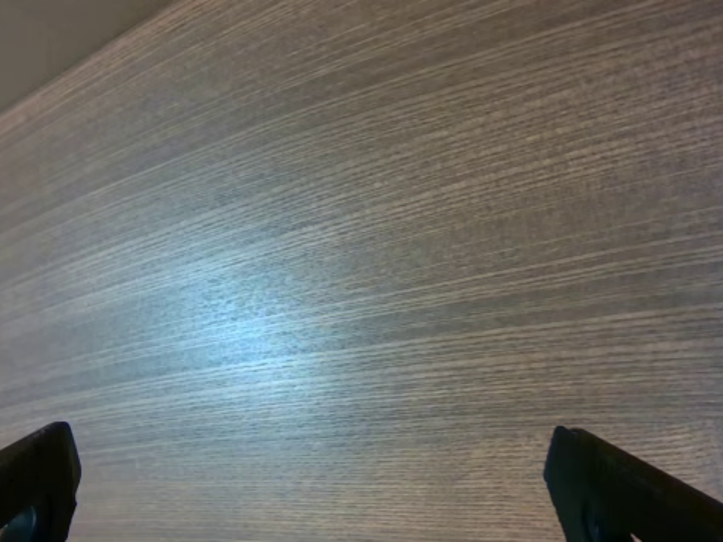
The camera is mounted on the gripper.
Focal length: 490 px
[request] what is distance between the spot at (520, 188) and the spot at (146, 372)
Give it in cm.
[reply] 24.7
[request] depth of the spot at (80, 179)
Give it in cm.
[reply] 33.1
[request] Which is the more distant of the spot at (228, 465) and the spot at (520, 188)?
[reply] spot at (228, 465)
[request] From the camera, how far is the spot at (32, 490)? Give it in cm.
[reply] 7.5
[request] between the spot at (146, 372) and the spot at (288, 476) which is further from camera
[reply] spot at (146, 372)
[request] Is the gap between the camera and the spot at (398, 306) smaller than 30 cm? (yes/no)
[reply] yes
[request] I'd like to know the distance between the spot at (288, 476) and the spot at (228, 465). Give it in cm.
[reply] 4.1
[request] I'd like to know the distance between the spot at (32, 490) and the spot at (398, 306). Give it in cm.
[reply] 18.3
